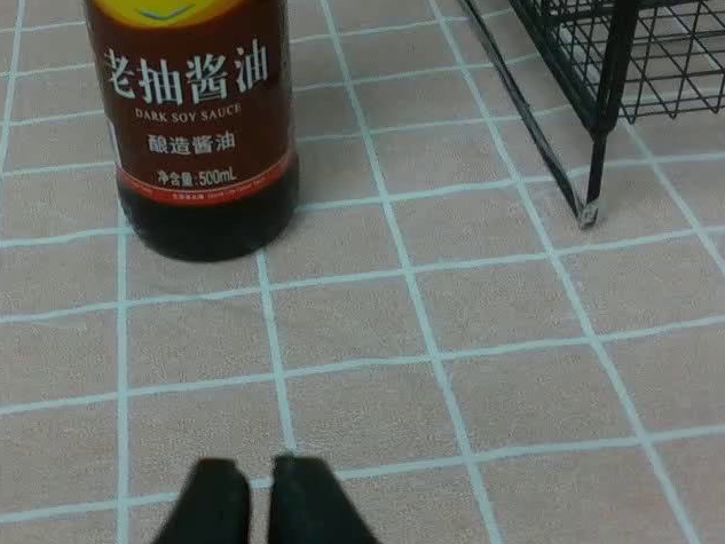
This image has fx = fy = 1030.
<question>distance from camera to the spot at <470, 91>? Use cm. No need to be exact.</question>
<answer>44 centimeters</answer>
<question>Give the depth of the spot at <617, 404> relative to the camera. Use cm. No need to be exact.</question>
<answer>32 centimeters</answer>
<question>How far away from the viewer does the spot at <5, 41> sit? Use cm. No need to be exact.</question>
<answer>48 centimeters</answer>
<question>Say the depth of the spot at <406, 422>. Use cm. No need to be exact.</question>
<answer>31 centimeters</answer>
